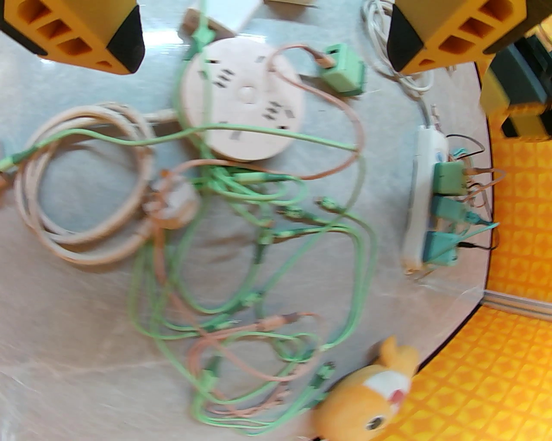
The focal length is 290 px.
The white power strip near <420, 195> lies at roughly 345mm from the camera.
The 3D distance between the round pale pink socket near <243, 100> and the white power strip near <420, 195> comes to 265mm.
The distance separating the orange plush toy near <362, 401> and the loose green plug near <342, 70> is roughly 345mm.
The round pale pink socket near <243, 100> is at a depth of 203mm.
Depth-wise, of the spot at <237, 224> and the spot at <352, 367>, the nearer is the spot at <237, 224>.
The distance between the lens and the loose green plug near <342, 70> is 244mm.
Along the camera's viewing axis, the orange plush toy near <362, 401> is 249mm out.
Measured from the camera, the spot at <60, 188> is 166mm away.
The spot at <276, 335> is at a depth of 264mm.
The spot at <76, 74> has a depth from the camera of 162mm.
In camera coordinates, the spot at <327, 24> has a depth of 275mm.
